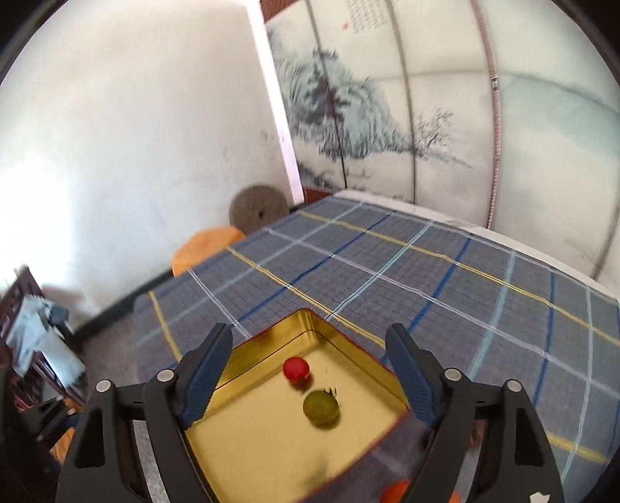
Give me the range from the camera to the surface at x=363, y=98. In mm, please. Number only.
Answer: 993
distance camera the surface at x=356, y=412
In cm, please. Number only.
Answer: 21
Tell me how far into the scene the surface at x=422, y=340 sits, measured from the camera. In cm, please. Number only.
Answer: 27
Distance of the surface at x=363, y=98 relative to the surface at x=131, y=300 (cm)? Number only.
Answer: 202
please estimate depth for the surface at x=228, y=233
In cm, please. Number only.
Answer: 101
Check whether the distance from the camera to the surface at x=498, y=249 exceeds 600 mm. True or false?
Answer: False
